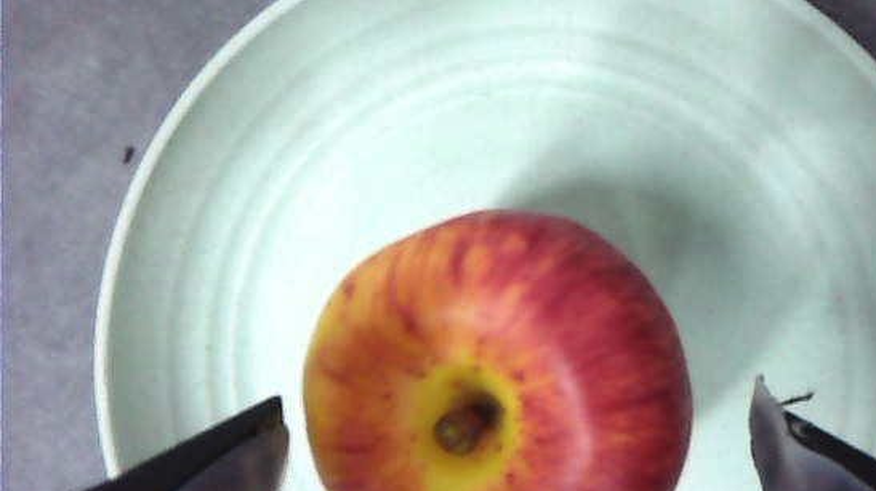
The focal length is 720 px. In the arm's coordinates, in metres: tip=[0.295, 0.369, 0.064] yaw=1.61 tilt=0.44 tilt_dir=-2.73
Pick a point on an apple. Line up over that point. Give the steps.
Apple: pixel (497, 408)
Going straight down, the gripper lands at: (524, 416)
Error right in the image ≈ -0.004 m
Error up in the image ≈ 0.002 m
Image right, in the arm's axes = (cos(yaw), sin(yaw)) = (cos(1.61), sin(1.61)) = (-0.039, 0.999)
Image up, in the arm's axes = (-sin(yaw), cos(yaw)) = (-0.999, -0.039)
Move = error right × image right + error up × image up = -0.004 × (-0.039, 0.999) + 0.002 × (-0.999, -0.039) = (-0.002, -0.004) m
Target = tip + move = (0.295, 0.369) + (-0.002, -0.004) = (0.293, 0.365) m
Distance to move = √((-0.002)² + (-0.004)²) = 0.004 m
Lined up already (within 0.02 m)? 0.004 < 0.02, so yes
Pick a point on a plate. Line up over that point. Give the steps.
Plate: pixel (767, 151)
Going straight down, the gripper lands at: (524, 416)
Error right in the image ≈ 0.051 m
Error up in the image ≈ 0.058 m
Image right, in the arm's axes = (cos(yaw), sin(yaw)) = (cos(1.61), sin(1.61)) = (-0.039, 0.999)
Image up, in the arm's axes = (-sin(yaw), cos(yaw)) = (-0.999, -0.039)
Move = error right × image right + error up × image up = 0.051 × (-0.039, 0.999) + 0.058 × (-0.999, -0.039) = (-0.060, 0.049) m
Target = tip + move = (0.295, 0.369) + (-0.060, 0.049) = (0.235, 0.418) m
Distance to move = √((-0.060)² + 0.049²) = 0.077 m
Lined up already (within 0.02 m)? 0.077 ≥ 0.02, so no
